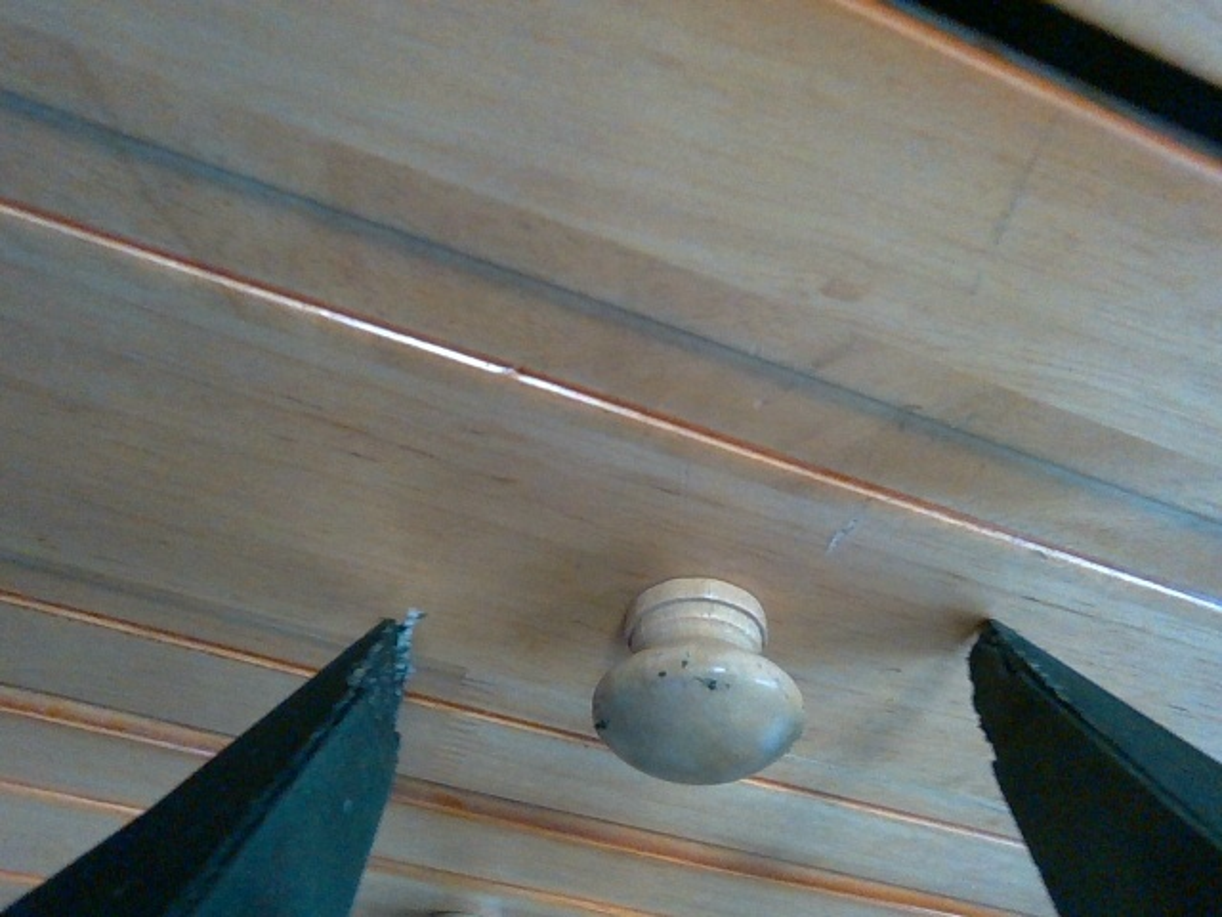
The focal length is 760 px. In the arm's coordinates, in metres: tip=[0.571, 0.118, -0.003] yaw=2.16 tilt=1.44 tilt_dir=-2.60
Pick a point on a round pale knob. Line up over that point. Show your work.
Round pale knob: pixel (697, 709)
Where the gripper would land: (671, 638)
Offset right in the image ≈ 0.001 m
Offset up in the image ≈ -0.014 m
Image right, in the arm's axes = (cos(yaw), sin(yaw)) = (cos(2.16), sin(2.16)) = (-0.556, 0.831)
Image up, in the arm's axes = (-sin(yaw), cos(yaw)) = (-0.831, -0.556)
Move = offset right * image right + offset up * image up = 0.001 * (-0.556, 0.831) + (-0.014) * (-0.831, -0.556) = (0.011, 0.009) m
New position = tip + move = (0.571, 0.118) + (0.011, 0.009) = (0.582, 0.127) m
Length of the move = sqrt(0.011^2 + 0.009^2) = 0.014 m
Lined up already (within 0.02 m)? 0.014 < 0.02, so yes
